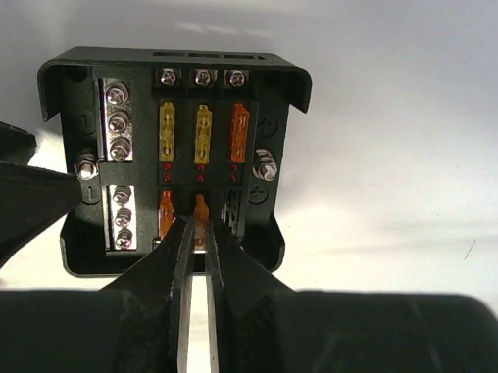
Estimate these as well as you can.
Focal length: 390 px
**Give the depth of the small orange fuse at (x=241, y=114) relative to the camera.**
0.134 m

**How deep is the fuse box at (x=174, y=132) relative to the fingertips, in the gripper's pointing direction?**
0.020 m

**How far to the left or right of where the gripper is pointing is the small orange fuse at (x=241, y=114)?**
right 0.018 m

**Determine whether the gripper is lined up with the fuse box to a tolerance of 0.02 m. (yes/no)**
no

